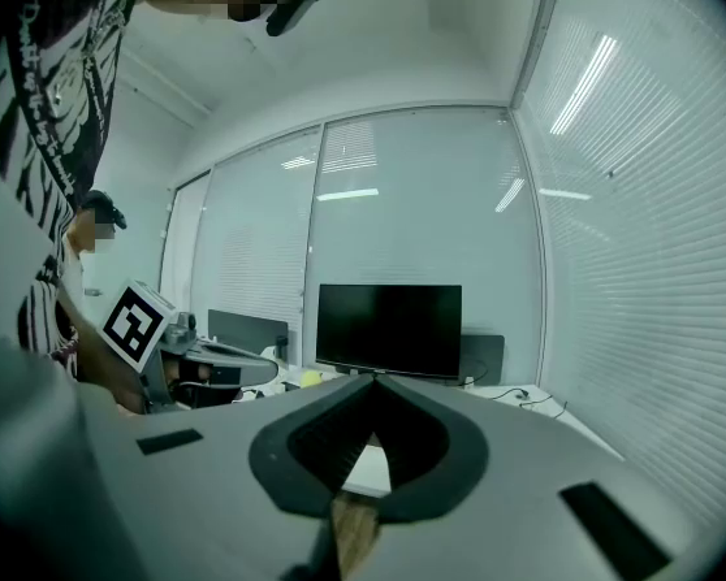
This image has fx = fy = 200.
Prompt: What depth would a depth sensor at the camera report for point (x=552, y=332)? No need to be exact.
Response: 66 cm

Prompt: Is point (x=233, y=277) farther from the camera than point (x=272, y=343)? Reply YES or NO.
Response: YES

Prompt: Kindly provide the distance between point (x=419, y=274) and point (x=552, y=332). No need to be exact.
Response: 69 cm

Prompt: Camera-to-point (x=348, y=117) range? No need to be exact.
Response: 105 cm

